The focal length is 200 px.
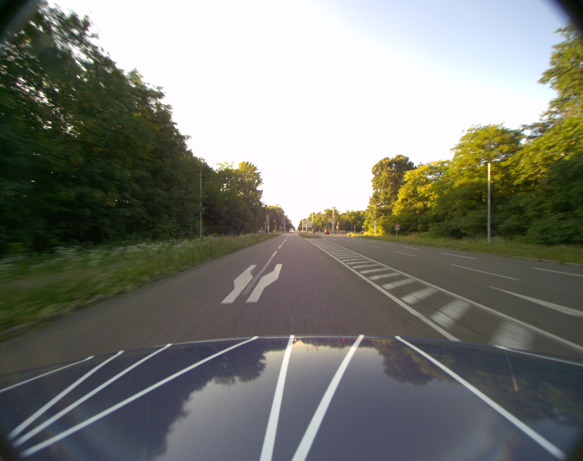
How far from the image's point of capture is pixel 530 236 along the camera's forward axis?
59.5ft

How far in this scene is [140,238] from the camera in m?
14.2

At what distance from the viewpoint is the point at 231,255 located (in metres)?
14.4

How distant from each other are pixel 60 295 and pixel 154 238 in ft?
41.9

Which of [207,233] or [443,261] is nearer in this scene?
[443,261]

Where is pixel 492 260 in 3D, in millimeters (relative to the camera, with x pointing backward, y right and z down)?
(-12588, 12282, 1679)

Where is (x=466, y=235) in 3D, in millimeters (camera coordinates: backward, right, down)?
(-27407, 23220, 401)

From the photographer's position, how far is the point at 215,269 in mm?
9169

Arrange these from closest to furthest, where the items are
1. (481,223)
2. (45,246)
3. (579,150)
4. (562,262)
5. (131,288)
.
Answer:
1. (131,288)
2. (45,246)
3. (562,262)
4. (579,150)
5. (481,223)

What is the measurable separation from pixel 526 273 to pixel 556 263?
508 cm

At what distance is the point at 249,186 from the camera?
158ft

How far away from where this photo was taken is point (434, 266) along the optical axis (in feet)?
30.9

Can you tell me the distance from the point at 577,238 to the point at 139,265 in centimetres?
2656

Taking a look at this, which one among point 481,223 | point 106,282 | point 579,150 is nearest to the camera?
point 106,282

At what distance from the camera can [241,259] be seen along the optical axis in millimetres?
12384

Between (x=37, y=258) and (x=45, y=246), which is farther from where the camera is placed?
(x=45, y=246)

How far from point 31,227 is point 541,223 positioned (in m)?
33.2

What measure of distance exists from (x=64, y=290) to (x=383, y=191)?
56225 millimetres

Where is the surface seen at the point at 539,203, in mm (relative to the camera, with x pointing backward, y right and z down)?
(-18415, 22155, -2604)

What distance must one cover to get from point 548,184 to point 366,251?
13.9 meters

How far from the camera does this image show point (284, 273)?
25.7 feet

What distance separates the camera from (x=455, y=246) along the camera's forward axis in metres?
18.9

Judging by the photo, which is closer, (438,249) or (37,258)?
(37,258)
